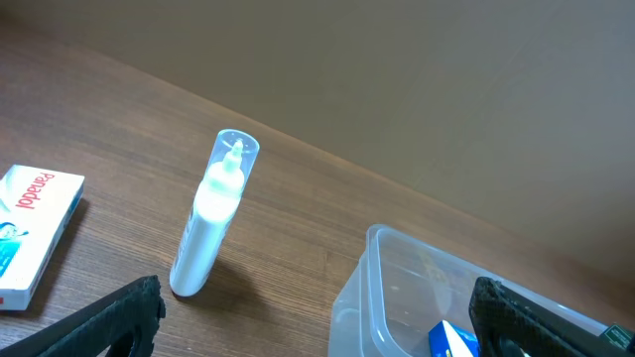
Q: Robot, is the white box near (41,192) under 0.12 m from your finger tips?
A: No.
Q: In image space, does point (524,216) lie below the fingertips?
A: No.
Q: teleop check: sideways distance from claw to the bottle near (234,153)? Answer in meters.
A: Looks like 0.057 m to the left.
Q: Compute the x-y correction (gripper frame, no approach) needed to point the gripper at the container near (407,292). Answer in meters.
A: The in-plane displacement from the gripper axis to the container near (407,292) amounts to 0.087 m to the right and 0.164 m down.
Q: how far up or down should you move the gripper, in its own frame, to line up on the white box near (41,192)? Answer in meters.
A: For the arm to point straight at the white box near (41,192), its up/down shift in the tool frame is 0.046 m down.
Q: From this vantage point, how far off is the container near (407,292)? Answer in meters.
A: The camera is 0.313 m from the container near (407,292).
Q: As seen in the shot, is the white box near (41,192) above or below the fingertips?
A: The white box near (41,192) appears above the fingertips in the shot.
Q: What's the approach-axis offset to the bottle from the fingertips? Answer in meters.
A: Approximately 0.135 m.
